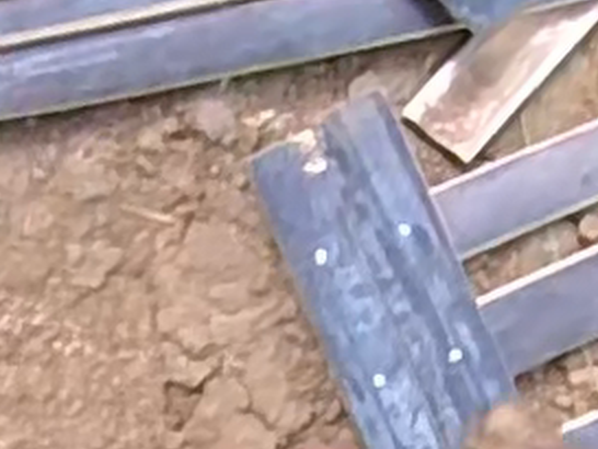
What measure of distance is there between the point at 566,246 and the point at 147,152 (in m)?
0.150

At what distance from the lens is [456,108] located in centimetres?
44.7

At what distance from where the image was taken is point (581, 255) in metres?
0.442

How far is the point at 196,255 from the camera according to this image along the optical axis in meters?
0.450

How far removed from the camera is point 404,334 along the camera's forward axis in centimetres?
42.8

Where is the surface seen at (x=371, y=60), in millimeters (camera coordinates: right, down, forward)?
(26, -59, 456)

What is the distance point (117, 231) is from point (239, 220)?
1.72 inches

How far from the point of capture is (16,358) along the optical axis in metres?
0.450

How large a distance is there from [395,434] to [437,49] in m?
0.136

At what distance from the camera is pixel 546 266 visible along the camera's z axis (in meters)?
0.444

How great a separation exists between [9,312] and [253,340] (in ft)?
0.286

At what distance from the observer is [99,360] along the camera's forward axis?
0.449m

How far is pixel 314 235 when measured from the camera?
430 mm

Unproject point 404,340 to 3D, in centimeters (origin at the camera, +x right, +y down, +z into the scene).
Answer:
(3.5, 3.8, 42.8)

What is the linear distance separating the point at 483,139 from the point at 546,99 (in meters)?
0.028

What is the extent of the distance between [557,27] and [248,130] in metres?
0.115

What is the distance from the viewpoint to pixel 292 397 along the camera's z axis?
44.3 cm

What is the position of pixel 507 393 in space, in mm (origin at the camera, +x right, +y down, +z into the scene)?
(68, 55, 425)
